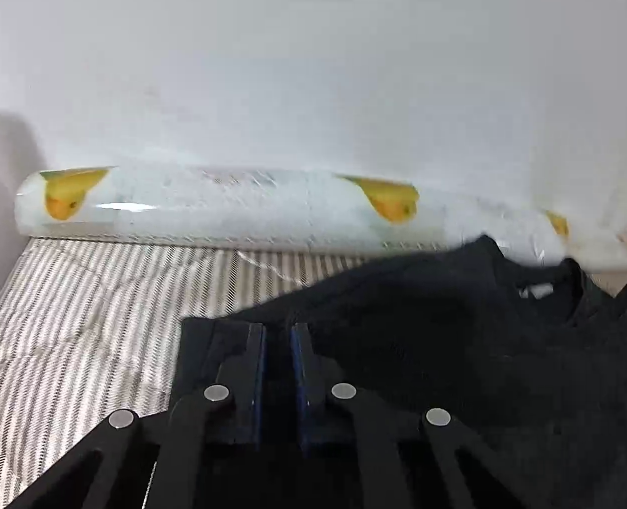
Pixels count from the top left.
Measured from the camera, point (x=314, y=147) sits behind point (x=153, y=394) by 4.2 inches.
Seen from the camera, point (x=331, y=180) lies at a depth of 9.0 inches.
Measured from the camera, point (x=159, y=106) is 7.8 inches away.
